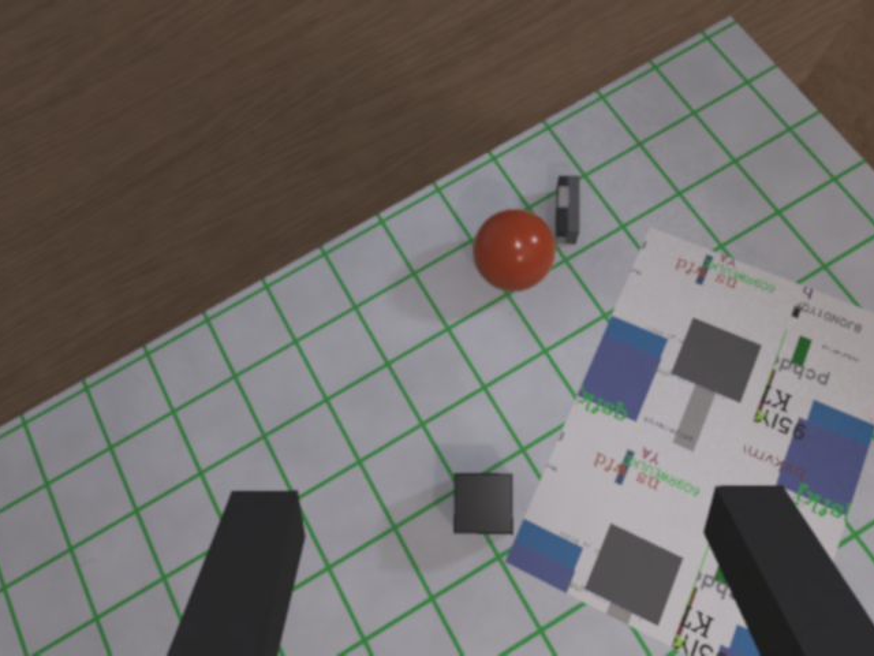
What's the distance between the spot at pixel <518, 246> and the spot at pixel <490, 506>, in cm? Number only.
18.9
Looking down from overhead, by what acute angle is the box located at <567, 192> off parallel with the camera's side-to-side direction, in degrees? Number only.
86
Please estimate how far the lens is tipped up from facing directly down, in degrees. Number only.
17
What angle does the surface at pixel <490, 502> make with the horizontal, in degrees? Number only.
0
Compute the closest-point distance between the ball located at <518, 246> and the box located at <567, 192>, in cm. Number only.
0.9
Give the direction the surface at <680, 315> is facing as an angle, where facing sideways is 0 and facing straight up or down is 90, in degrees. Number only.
90
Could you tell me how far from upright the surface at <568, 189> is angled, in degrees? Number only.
90
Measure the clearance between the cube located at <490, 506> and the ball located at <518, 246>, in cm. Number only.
14.1
